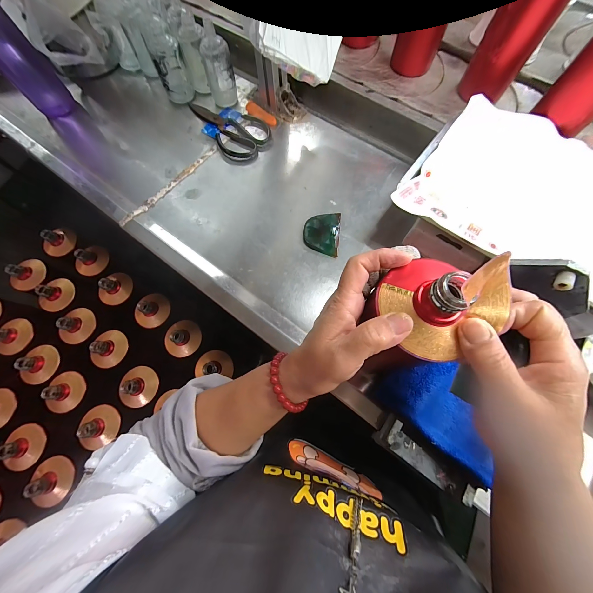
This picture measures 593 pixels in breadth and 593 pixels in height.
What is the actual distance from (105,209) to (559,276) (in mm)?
637

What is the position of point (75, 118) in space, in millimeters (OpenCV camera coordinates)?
(-459, -369, 522)

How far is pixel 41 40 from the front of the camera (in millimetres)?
448

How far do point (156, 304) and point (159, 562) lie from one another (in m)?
0.474

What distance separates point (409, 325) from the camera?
17.5 centimetres

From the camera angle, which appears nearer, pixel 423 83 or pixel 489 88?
pixel 489 88

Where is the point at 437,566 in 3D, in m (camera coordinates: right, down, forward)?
(0.101, 0.194, 0.180)

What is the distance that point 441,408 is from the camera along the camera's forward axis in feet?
0.954

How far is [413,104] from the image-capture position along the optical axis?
480mm

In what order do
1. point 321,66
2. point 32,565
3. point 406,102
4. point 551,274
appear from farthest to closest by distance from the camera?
point 406,102 → point 321,66 → point 551,274 → point 32,565

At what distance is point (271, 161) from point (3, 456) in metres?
0.743

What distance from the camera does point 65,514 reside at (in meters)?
0.166

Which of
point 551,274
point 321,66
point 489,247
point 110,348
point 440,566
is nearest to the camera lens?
point 440,566

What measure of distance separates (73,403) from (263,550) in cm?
56.3

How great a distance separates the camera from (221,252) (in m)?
0.403

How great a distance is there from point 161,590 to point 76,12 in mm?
815

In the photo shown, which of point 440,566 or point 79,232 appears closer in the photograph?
point 440,566

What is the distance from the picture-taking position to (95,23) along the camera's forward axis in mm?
462

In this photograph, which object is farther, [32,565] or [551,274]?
[551,274]

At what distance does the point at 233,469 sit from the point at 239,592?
110 mm

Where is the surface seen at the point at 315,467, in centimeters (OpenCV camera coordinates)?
(2.3, 20.8, 30.5)

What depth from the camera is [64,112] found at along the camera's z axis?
50.9 centimetres

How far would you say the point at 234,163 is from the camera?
1.568ft
